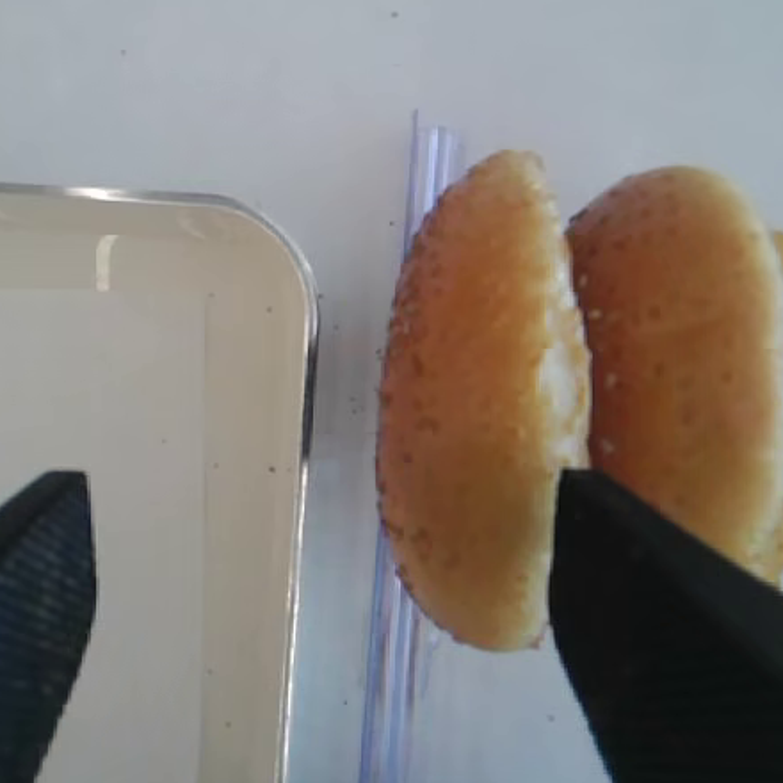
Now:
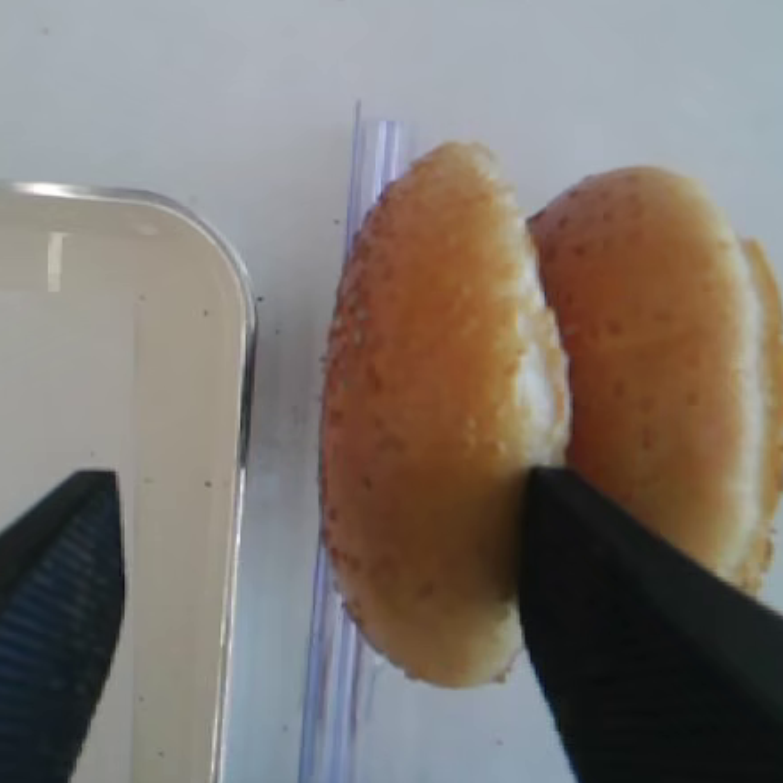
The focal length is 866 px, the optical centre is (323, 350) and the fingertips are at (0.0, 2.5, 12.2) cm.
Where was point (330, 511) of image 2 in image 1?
[380, 486]
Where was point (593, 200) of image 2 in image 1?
[632, 198]
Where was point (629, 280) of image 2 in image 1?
[666, 270]
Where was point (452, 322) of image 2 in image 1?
[487, 317]
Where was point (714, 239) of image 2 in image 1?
[745, 231]
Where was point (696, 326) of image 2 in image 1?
[730, 310]
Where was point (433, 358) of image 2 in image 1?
[468, 348]
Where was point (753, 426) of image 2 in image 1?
out of view
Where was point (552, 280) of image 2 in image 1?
[595, 272]
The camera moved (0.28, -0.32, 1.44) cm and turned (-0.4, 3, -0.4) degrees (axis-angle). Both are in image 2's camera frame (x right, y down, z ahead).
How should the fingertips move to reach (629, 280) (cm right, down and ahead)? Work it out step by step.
Same point in image 1: (666, 270)
Lens distortion: small
With the camera's turn undone = (666, 270) rotated by (0.4, -3, 0.4) degrees = (615, 268)
Shift in x = 615 - 629 = -14 px
Pixels from centre = 615 - 323 = 292 px
Depth = (focal length * move right - pixels from centre * move ahead) / shift = (866 * 0.28 - 292 * 1.44) / (-14) = (242.48 - 420.48) / (-14) = -178 / (-14) = 12.7 cm
Right of the camera = (x - centre x) * depth / focal length = (629 - 323) * 12.7 / 866 = 4.5 cm
Down from the camera = (y - centre y) * depth / focal length = (280 - 350) * 12.7 / 866 = -1.0 cm
From the fingertips = (right, down, depth) - fingertips = (4.5, -1.0, 12.7) - (0.0, 2.5, 12.2) = (4.5, -3.5, 0.5) cm
Would closing now pinch that exact spot? no
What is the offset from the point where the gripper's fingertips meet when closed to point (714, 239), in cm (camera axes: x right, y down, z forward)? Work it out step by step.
Same point in image 1: (745, 231)
Lens distortion: small, but there's too little parallax to triangulate reliably
Depth by eye ≈ 12.8 cm
Right of the camera = (x - centre x) * depth / focal length = (714 - 323) * 12.8 / 866 = 5.8 cm
Down from the camera = (y - centre y) * depth / focal length = (239 - 350) * 12.8 / 866 = -1.6 cm
From the fingertips = (right, down, depth) - fingertips = (5.8, -1.6, 12.8) - (0.0, 2.5, 12.2) = (5.8, -4.1, 0.6) cm
Would closing now pinch that exact spot? no
